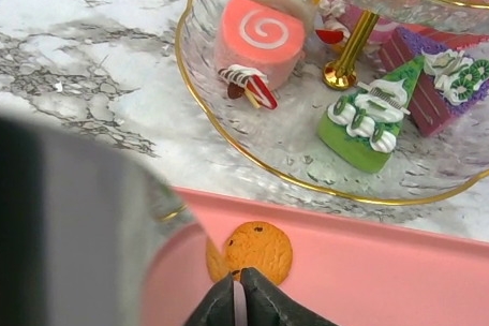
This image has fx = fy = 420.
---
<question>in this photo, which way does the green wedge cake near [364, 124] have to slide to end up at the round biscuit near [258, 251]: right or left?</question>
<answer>Left.</answer>
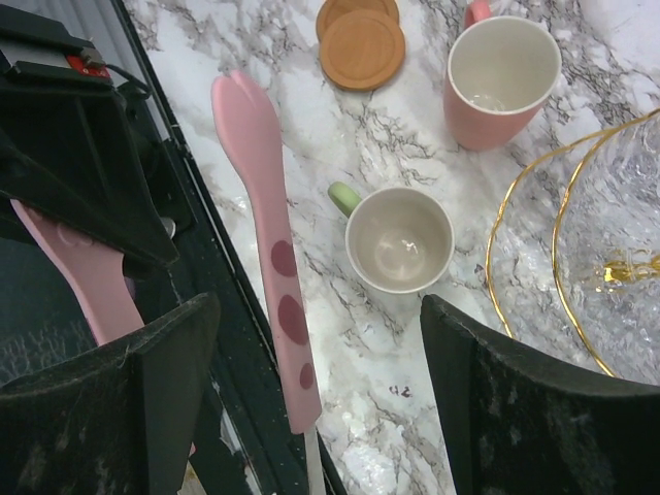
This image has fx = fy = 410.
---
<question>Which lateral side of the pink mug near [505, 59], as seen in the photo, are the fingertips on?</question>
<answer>Left.</answer>
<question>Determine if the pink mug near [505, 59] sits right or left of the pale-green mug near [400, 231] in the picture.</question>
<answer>Right.</answer>
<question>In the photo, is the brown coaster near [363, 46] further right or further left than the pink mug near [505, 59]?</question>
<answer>Left.</answer>
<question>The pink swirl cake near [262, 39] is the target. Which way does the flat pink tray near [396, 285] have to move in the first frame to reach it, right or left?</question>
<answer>Left.</answer>
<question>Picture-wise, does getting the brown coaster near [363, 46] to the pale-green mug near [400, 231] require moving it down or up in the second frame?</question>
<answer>Down.</answer>
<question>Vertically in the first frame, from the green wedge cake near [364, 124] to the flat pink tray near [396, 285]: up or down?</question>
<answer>Down.</answer>
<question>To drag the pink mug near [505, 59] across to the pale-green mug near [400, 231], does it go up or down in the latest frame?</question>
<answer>Down.</answer>
